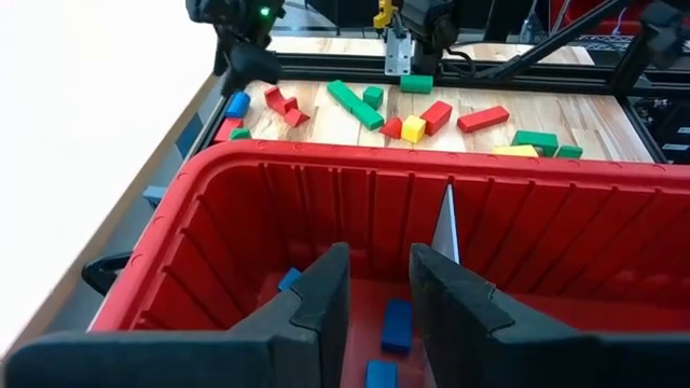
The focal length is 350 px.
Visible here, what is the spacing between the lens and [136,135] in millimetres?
562

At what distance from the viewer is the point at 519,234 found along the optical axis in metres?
0.323

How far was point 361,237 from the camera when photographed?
358mm

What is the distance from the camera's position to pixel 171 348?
0.035 metres

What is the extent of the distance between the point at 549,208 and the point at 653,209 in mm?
79

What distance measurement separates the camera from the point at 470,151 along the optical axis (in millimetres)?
575

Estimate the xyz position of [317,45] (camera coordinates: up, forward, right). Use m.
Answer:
(0.349, 0.804, -0.070)

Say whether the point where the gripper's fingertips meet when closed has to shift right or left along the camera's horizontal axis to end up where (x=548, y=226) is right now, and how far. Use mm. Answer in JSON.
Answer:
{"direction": "right", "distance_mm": 170}

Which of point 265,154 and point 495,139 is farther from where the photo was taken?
point 495,139

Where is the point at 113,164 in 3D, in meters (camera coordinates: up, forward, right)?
(0.049, 0.522, -0.353)

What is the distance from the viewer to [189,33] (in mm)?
780

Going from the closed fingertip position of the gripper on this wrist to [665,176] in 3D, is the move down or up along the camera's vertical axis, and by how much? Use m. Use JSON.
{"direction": "up", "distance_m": 0.035}

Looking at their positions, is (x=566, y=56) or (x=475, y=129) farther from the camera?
(x=566, y=56)

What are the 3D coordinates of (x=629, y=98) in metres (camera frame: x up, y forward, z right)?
(0.186, 0.654, 0.533)

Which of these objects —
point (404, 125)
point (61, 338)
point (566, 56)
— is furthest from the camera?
point (566, 56)

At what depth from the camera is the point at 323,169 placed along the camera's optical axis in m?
0.294

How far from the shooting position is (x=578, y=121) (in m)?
0.617

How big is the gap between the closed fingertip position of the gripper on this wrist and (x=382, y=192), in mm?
197

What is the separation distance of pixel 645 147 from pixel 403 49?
46.8 centimetres

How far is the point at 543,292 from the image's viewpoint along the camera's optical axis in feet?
1.297

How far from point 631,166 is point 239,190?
12.73 inches

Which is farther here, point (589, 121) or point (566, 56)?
point (566, 56)

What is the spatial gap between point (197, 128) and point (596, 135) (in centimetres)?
70.0

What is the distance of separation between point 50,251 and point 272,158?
34.6 cm

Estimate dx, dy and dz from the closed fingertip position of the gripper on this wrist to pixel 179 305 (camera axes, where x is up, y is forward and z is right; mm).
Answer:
(-60, 143, -133)

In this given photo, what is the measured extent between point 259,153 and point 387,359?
249 mm

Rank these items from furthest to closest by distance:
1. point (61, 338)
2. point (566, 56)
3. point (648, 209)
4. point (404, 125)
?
point (566, 56) > point (404, 125) > point (648, 209) > point (61, 338)
